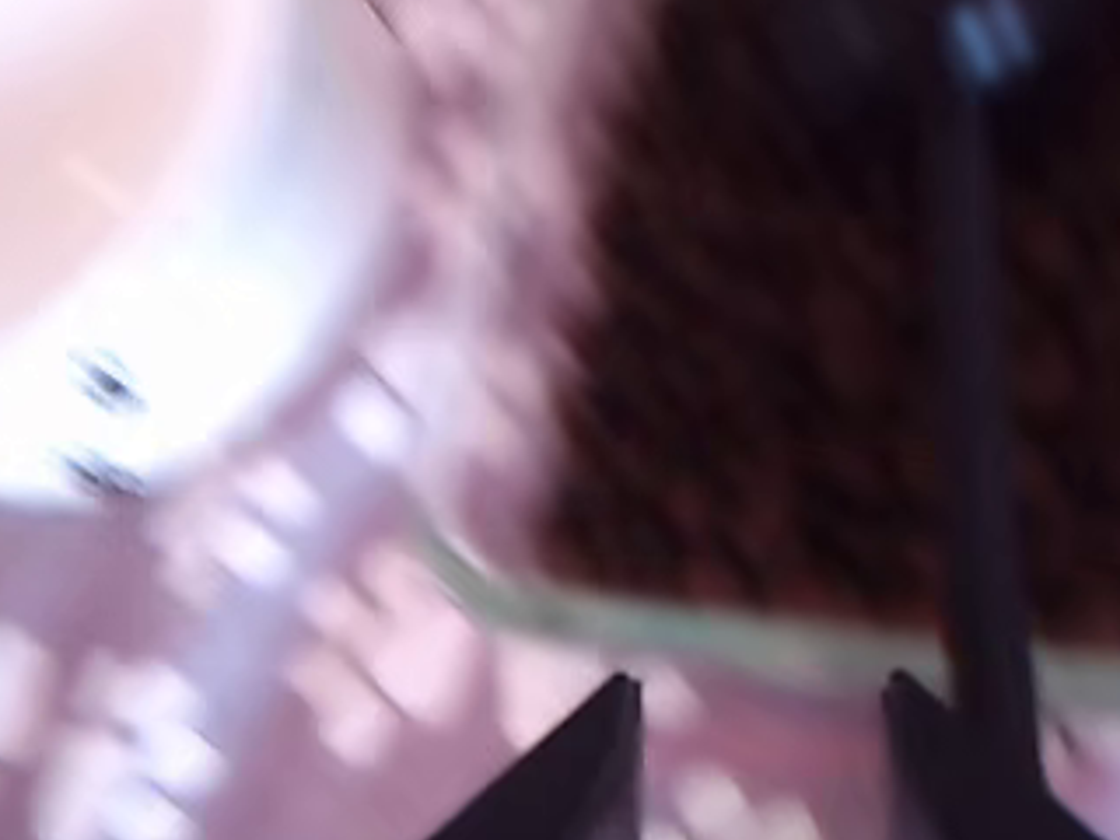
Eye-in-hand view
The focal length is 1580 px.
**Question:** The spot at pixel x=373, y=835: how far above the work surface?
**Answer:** 0 mm.

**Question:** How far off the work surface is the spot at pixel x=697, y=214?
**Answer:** 40 mm.

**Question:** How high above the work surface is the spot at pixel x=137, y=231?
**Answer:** 56 mm.

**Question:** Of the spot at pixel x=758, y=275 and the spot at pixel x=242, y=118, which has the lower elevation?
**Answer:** The spot at pixel x=758, y=275.

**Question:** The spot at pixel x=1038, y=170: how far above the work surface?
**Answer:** 38 mm.

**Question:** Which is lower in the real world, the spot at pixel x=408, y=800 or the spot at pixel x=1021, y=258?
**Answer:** The spot at pixel x=408, y=800.

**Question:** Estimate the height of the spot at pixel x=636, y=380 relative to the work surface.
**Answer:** 36 mm.

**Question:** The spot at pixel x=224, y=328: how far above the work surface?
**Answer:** 21 mm.

